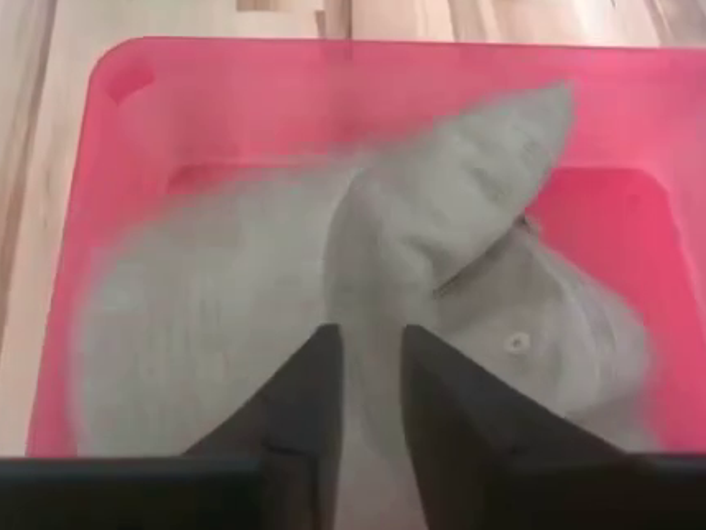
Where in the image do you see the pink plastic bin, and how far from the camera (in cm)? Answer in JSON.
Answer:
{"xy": [147, 89], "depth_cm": 18.8}

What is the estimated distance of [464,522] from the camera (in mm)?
72

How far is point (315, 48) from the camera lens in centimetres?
18.0

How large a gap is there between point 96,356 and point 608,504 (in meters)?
0.135

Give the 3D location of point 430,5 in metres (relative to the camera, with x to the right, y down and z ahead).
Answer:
(0.040, -0.136, 0.278)

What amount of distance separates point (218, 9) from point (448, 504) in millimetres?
264

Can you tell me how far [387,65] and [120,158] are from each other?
10.0 cm

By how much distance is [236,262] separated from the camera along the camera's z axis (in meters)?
0.158

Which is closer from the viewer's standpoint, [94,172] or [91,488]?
[91,488]

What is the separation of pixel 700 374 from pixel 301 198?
0.181 metres

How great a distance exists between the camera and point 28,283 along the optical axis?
21.1cm

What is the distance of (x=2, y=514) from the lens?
3.4 centimetres

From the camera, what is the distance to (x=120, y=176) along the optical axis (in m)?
0.183

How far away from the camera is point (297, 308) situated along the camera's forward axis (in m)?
0.154

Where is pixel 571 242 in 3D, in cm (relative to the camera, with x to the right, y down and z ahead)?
(9.6, -1.0, 24.0)

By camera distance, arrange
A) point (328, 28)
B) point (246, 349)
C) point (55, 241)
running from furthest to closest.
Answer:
point (328, 28)
point (55, 241)
point (246, 349)

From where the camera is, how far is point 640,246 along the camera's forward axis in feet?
0.797

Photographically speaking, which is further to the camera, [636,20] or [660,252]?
[636,20]
